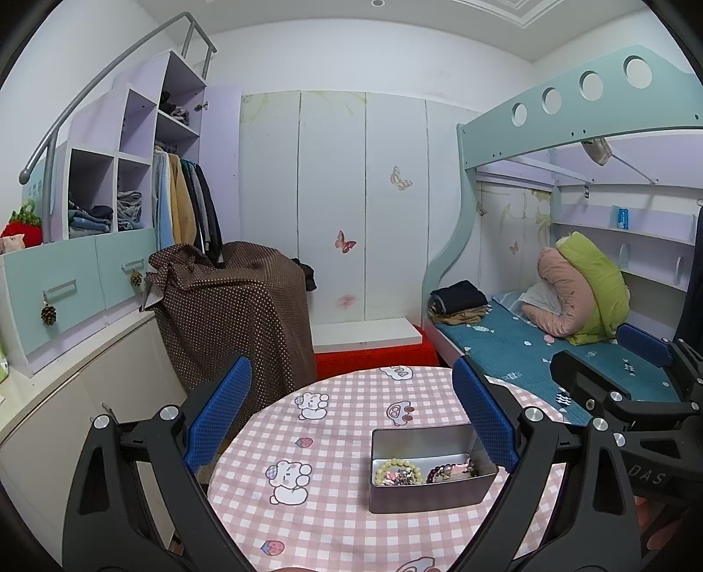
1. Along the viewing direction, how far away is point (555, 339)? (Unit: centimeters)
112.1 cm
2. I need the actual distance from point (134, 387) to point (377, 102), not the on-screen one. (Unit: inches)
73.0 in
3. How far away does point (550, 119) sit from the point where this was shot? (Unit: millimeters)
706 mm
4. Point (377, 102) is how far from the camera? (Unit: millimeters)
1401 mm
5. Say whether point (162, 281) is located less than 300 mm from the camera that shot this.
no
